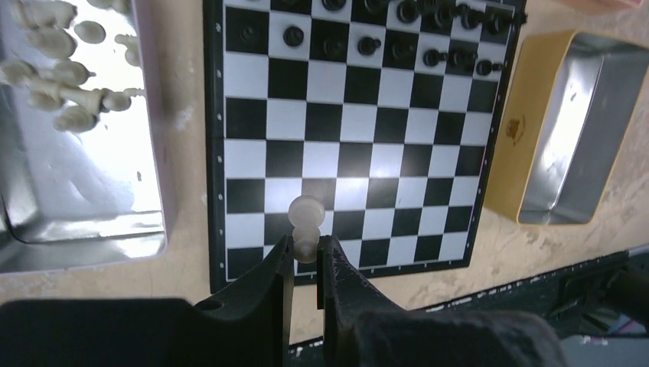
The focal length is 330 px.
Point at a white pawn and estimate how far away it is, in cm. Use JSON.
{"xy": [48, 40], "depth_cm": 21.0}
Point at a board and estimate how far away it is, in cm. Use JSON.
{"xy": [354, 129], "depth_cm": 28.6}
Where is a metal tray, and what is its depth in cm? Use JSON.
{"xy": [86, 193], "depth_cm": 25.2}
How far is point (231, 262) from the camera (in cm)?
28.9
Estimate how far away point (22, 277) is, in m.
0.258
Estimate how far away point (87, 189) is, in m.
0.251
